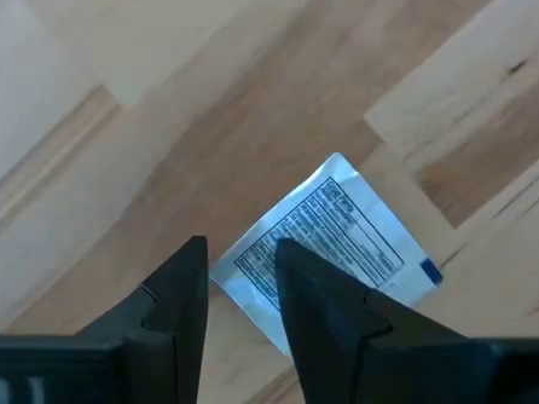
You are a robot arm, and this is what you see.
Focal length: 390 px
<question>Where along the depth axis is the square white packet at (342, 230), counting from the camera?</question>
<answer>124 millimetres</answer>
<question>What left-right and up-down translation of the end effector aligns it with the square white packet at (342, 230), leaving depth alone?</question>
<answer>right 31 millimetres; up 1 millimetre</answer>
